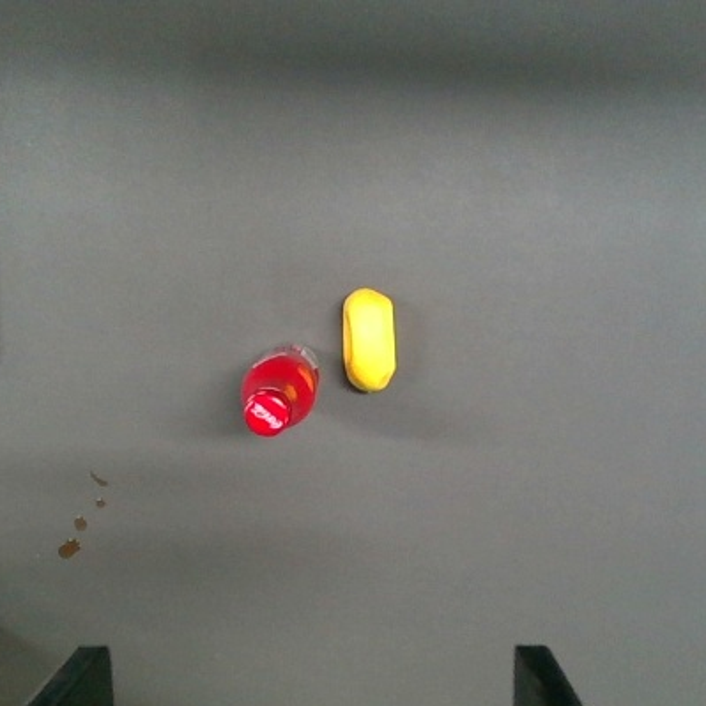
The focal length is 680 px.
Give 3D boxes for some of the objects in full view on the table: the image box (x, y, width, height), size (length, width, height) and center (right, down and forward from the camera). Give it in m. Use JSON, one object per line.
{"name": "red bottle", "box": [241, 345, 77, 92], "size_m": [0.045, 0.041, 0.186], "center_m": [-0.050, 0.019, 0.499]}

